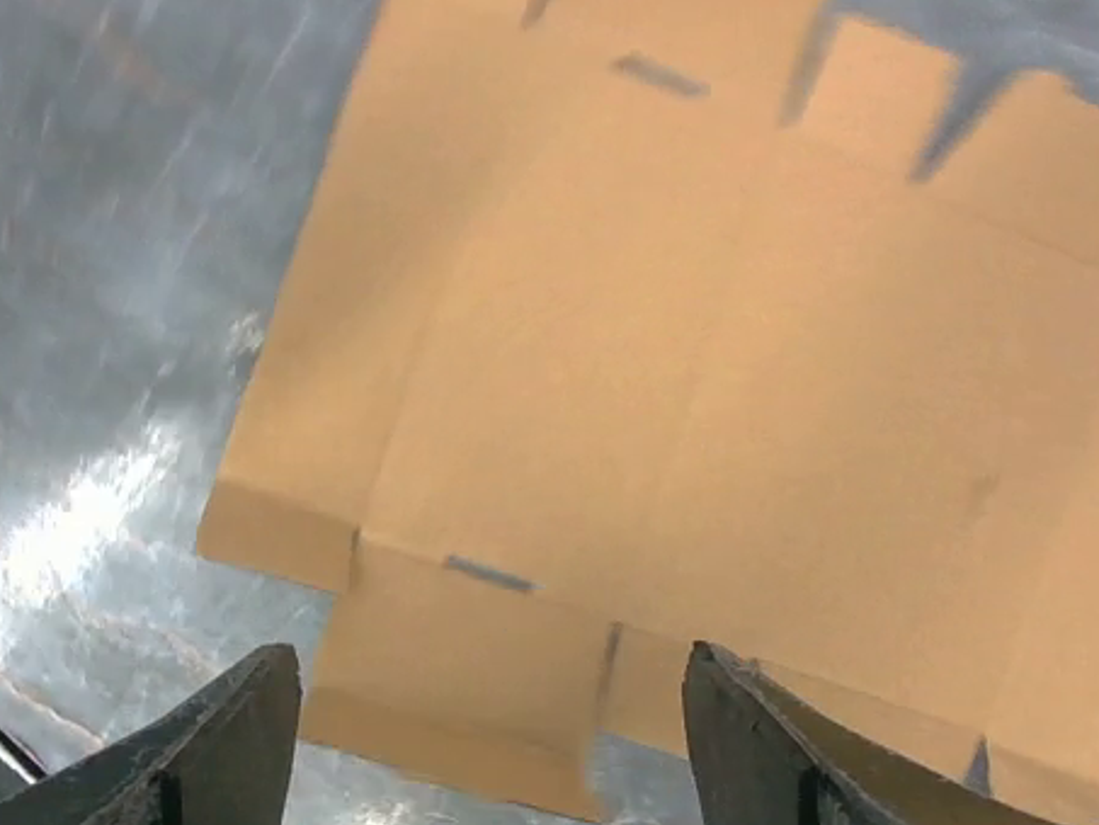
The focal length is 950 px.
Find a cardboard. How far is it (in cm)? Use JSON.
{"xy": [639, 370], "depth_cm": 31.8}
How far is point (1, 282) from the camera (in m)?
0.298
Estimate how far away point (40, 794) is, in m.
0.091
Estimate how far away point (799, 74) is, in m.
0.320
